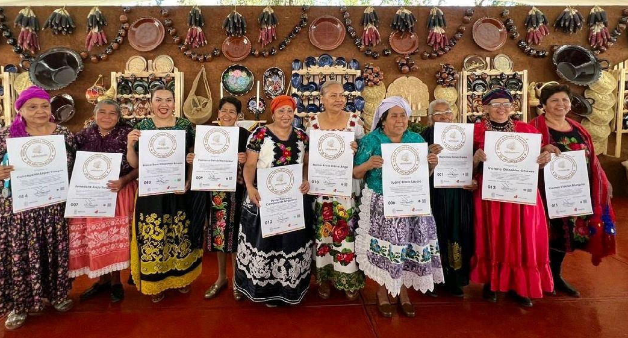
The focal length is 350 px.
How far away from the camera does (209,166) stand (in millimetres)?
2295

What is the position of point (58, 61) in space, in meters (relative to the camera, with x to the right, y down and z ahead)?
(-3.86, -1.62, 4.98)

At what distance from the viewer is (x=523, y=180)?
232 centimetres

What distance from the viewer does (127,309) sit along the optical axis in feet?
8.05

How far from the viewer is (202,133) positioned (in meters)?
2.29

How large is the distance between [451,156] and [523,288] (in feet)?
3.39

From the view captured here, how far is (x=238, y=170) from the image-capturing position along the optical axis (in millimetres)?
2567

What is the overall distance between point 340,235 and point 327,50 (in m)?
3.70

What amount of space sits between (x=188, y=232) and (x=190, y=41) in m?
3.58

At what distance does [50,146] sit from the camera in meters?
2.11

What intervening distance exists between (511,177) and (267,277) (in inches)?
69.3

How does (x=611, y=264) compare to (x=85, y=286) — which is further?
(x=611, y=264)

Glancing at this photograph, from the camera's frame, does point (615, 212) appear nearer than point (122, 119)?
No

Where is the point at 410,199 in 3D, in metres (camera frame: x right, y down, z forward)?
(0.59, 0.19, 2.18)

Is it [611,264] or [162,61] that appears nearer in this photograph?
[611,264]

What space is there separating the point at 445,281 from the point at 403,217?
35.6 inches

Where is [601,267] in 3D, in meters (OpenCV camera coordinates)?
(2.62, 0.89, 3.31)

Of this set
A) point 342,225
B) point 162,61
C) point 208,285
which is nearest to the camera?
point 342,225

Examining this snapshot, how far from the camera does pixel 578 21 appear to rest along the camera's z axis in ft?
18.1

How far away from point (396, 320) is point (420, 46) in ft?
14.5

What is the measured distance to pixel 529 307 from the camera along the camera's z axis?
8.48 ft

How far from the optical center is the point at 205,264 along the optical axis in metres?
3.39

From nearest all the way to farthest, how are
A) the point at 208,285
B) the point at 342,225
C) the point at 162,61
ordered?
the point at 342,225
the point at 208,285
the point at 162,61
